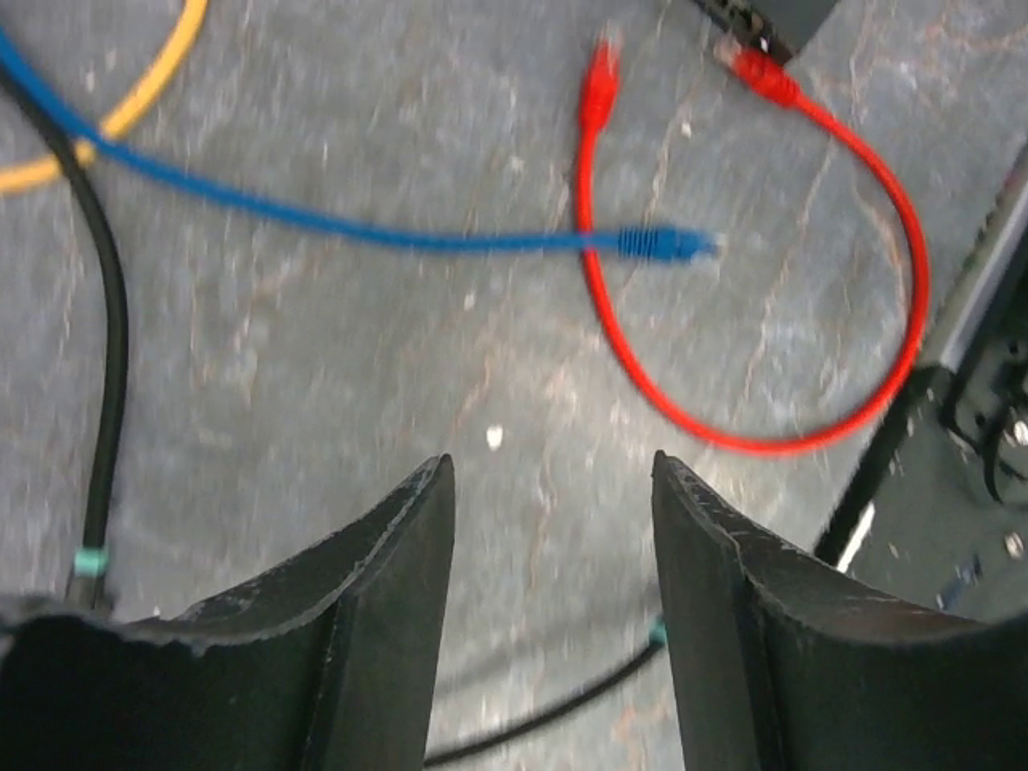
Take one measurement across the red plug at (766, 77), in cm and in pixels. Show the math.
True size ≈ 4.3 cm
Edge pixels: (722, 40), (795, 103)
Apparent size = √((795 - 722)² + (103 - 40)²) = 96 px
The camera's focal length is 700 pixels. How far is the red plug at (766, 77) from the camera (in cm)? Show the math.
Depth = focal length × true size / apparent size = 700 × 4.3 / 96 = 31.4 cm
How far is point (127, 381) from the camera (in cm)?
24.6
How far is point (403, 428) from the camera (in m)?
0.270
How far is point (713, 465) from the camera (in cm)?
30.3
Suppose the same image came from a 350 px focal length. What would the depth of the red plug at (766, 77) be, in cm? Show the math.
Depth = focal length × true size / apparent size = 350 × 4.3 / 96 = 15.7 cm
